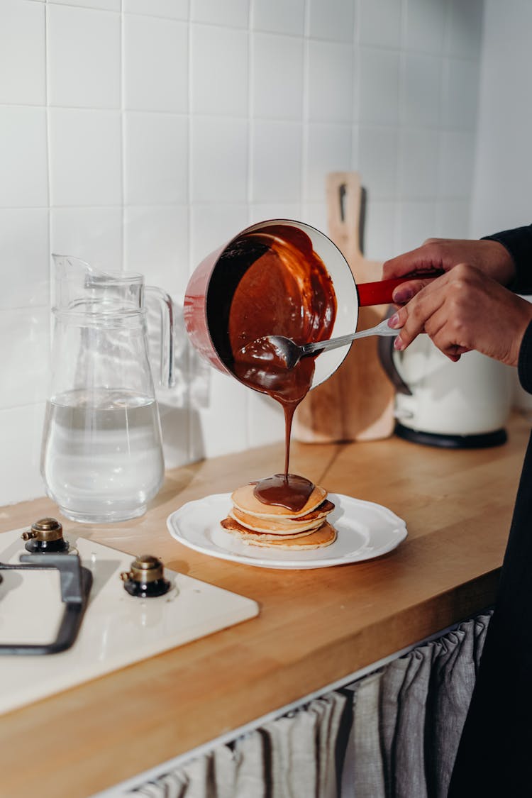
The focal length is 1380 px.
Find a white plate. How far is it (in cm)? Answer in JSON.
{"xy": [346, 519], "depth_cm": 140.9}
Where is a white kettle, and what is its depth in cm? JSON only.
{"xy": [447, 395], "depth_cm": 172.1}
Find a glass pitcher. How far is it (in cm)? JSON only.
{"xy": [103, 394], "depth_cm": 139.1}
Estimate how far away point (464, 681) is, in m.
1.331
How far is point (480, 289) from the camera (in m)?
1.249
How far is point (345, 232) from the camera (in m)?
1.743
